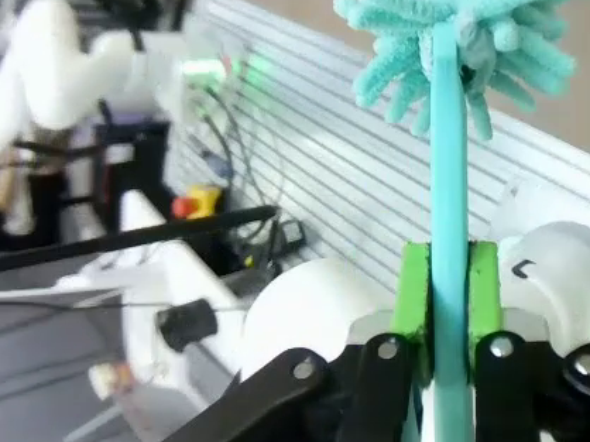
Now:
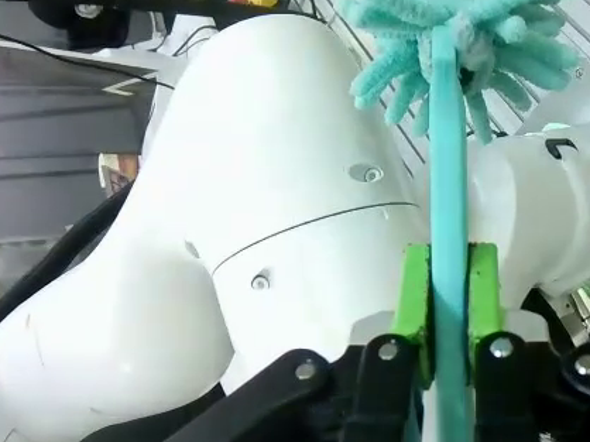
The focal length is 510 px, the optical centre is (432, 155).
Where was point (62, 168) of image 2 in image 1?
[37, 384]
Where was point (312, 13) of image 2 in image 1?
[257, 196]
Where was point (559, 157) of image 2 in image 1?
[525, 276]
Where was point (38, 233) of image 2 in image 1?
out of view
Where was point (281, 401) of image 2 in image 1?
on the gripper
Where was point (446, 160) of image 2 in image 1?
moved
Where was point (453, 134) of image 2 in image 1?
moved
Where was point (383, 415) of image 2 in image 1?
on the gripper
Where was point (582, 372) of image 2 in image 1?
on the gripper
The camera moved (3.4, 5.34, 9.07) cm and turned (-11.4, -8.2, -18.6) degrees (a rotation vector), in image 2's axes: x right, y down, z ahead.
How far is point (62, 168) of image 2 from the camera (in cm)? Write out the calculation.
In image 1: (37, 384)
Lens distortion: too large to triangulate
Estimated depth ≈ 306.5 cm
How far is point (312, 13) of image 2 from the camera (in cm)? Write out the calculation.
In image 1: (257, 196)
Lens distortion: too large to triangulate
Estimated depth ≈ 85.5 cm
